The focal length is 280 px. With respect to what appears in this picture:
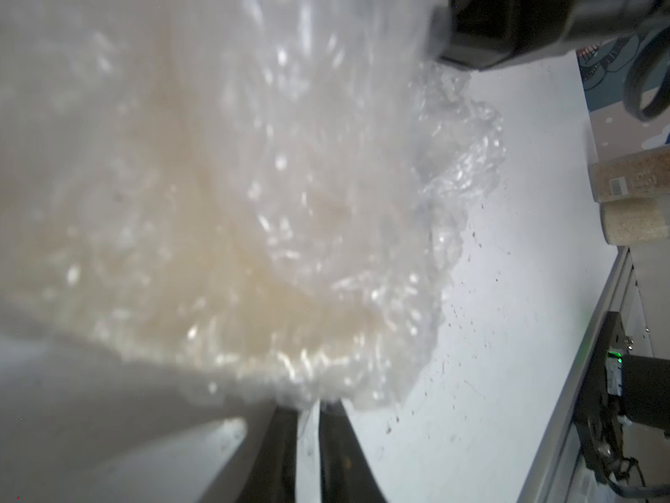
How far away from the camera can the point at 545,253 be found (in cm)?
27.0

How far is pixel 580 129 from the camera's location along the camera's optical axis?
0.411 m

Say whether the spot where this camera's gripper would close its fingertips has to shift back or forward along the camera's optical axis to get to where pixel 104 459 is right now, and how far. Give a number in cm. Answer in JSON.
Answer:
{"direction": "back", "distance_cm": 3.3}

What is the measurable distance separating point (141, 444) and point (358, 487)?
0.178 ft

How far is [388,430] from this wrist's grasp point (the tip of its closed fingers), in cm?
4.9

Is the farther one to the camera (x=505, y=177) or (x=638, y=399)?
(x=638, y=399)

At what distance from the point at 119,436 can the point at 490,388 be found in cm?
19.4

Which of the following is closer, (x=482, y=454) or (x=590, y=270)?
(x=482, y=454)

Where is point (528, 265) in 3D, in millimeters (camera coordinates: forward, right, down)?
(243, 154, 10)

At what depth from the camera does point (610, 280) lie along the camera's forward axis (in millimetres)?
424

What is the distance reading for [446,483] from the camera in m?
0.147

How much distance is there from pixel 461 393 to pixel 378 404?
6.8cm

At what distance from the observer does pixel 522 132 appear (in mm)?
265

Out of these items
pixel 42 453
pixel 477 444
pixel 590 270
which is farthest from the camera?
pixel 590 270

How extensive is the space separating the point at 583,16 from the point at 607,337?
1.313ft

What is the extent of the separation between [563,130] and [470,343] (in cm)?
32.0

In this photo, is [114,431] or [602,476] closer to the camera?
[114,431]

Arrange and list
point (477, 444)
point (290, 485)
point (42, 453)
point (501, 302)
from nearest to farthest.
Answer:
1. point (42, 453)
2. point (290, 485)
3. point (477, 444)
4. point (501, 302)

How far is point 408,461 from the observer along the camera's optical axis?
13.1 cm

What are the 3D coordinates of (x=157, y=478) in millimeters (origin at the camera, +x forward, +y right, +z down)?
(69, -46, 55)

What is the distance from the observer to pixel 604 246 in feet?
1.399

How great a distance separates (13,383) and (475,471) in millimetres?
203

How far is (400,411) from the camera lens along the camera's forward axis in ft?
0.428

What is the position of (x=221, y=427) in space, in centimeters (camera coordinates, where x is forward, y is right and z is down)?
(8.1, -3.4, 4.9)

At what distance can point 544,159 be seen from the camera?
299 millimetres

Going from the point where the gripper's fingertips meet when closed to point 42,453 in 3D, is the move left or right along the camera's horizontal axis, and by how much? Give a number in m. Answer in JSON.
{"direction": "left", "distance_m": 0.053}

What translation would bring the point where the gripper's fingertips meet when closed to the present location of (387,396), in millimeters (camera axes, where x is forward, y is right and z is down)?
(30, 32, 10)
